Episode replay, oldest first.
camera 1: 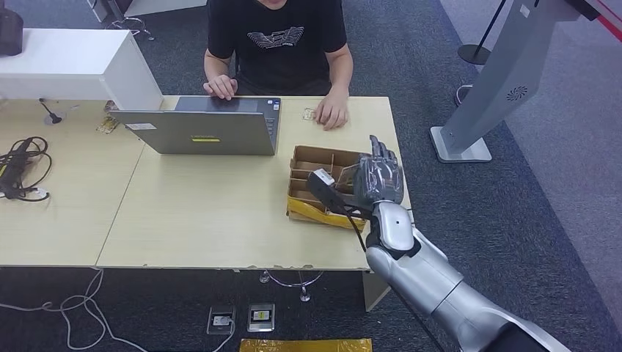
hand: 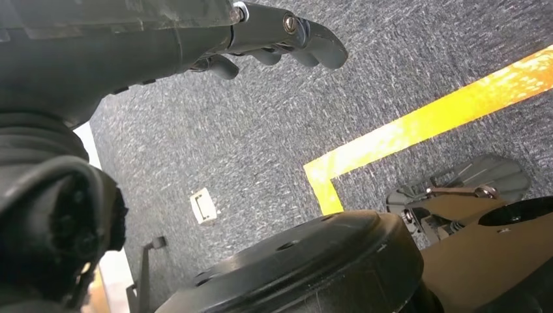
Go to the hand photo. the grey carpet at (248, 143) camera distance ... 75.9 centimetres.
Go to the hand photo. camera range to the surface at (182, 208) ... 101.0 centimetres.
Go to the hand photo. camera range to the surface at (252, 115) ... 73.7 centimetres.
